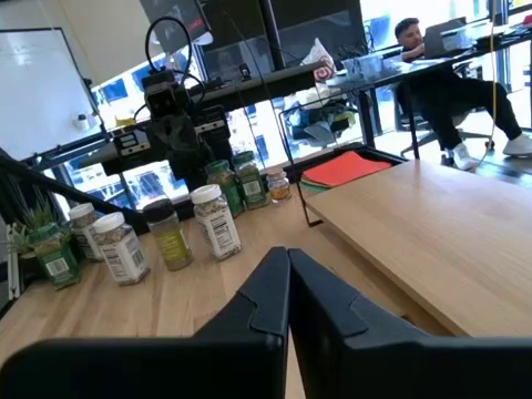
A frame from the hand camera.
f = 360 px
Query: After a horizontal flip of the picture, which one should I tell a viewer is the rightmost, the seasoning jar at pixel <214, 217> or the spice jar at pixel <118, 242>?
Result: the spice jar
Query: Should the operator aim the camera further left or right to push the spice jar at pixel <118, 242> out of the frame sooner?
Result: right
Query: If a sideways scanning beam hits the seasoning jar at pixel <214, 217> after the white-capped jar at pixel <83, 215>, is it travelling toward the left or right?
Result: right
